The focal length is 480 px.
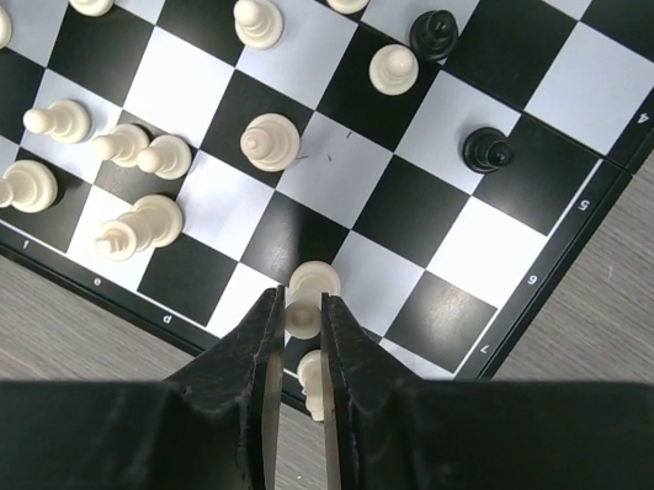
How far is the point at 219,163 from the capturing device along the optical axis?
0.17 meters

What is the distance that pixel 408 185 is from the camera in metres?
0.17

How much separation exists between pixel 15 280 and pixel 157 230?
9.3 centimetres

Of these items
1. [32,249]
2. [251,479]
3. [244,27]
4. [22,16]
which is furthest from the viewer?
[32,249]

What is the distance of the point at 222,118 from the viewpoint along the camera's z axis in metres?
0.17

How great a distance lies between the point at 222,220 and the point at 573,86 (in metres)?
0.13

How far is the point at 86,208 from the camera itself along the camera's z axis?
182 millimetres

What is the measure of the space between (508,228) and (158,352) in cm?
15.5

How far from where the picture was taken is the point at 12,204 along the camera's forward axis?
171 mm

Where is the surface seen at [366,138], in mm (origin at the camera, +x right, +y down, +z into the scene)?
(14, -37, 169)

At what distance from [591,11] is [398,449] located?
16.7 cm

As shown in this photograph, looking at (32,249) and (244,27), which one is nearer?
(244,27)

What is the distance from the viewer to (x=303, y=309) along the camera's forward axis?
152 millimetres

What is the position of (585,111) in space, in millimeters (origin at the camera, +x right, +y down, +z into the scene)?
(86, -45, 163)

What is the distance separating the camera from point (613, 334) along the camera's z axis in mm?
197

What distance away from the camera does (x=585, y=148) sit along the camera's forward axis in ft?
0.54

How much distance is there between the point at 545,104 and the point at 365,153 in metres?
0.06

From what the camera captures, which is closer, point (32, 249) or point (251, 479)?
point (251, 479)

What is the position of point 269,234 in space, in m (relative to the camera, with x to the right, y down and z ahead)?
(-0.022, -0.004, 0.180)

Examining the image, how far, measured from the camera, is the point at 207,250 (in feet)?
0.60

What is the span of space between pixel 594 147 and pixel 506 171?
0.03 meters

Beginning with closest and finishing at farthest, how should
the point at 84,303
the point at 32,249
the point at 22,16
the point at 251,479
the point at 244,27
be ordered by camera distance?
the point at 251,479 → the point at 244,27 → the point at 22,16 → the point at 32,249 → the point at 84,303

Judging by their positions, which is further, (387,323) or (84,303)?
(84,303)
